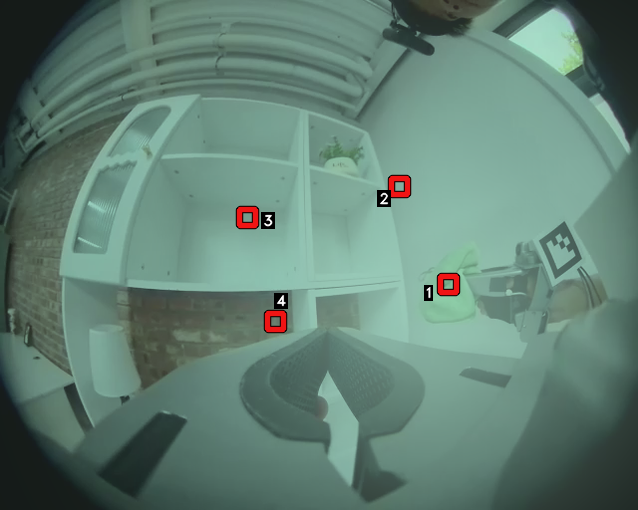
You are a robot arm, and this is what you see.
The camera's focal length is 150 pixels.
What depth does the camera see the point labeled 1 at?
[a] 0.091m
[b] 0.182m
b
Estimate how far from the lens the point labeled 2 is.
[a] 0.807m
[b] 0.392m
a
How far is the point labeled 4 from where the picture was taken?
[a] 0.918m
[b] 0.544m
b
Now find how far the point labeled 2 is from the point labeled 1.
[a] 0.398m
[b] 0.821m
b
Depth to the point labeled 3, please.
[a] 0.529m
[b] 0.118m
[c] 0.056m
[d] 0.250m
a
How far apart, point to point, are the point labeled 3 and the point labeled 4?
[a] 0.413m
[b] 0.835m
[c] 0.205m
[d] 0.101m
a
